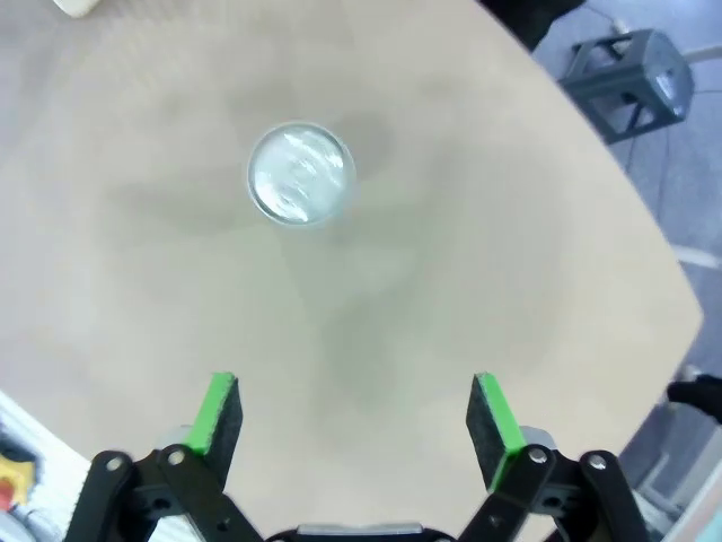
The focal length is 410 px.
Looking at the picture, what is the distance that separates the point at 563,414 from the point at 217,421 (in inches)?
17.26

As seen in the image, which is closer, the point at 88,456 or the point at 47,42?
the point at 47,42

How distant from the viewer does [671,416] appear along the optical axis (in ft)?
5.599

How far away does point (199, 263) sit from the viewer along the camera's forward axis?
12.42 inches

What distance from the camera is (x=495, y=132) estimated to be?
1.134ft

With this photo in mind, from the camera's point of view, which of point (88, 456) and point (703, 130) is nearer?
point (88, 456)

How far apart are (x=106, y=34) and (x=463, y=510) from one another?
61.5 centimetres

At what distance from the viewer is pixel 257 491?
0.362 meters

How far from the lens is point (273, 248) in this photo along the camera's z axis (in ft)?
1.069

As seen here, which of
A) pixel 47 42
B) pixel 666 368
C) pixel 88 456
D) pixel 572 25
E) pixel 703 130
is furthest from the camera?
pixel 703 130

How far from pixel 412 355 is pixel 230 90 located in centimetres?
27.8

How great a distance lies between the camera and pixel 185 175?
0.986ft

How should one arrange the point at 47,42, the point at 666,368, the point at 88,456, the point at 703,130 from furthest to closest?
the point at 703,130 → the point at 666,368 → the point at 88,456 → the point at 47,42

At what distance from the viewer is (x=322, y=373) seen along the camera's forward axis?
0.352 meters

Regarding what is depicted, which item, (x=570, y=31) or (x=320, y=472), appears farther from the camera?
(x=570, y=31)

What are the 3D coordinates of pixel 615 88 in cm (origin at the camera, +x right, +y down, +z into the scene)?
(79.4, -60.1, 101.6)

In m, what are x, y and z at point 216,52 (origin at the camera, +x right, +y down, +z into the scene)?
(-0.121, -0.187, 0.286)

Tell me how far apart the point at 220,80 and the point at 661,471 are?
2.772 meters

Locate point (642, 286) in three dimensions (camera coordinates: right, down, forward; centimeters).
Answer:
(34.0, 0.8, 41.7)

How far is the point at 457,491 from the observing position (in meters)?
0.411

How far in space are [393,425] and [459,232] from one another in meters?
0.192

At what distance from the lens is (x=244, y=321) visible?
0.331m

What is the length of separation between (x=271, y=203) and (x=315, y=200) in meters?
0.022
